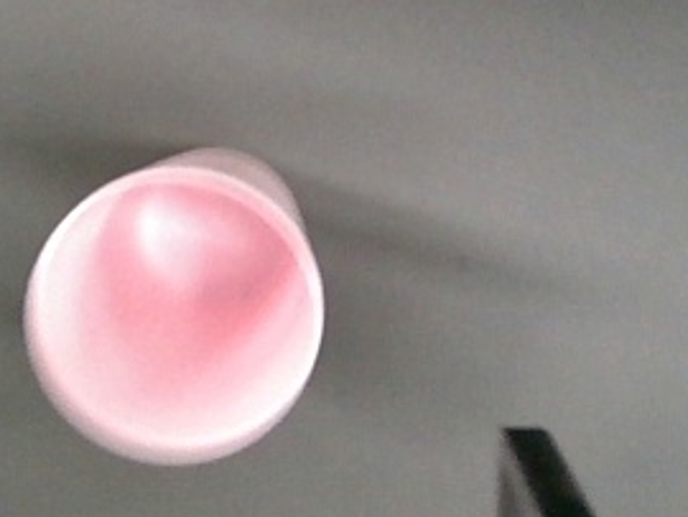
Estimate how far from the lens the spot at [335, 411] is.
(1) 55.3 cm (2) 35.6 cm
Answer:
2
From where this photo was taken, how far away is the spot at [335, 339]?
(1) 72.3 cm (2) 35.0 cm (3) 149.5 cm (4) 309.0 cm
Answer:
2
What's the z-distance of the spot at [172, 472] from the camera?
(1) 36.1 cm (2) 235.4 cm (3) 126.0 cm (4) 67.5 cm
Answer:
1
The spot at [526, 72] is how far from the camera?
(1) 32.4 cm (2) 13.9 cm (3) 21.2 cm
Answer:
1
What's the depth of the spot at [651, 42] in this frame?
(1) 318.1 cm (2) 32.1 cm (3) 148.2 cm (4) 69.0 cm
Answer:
2
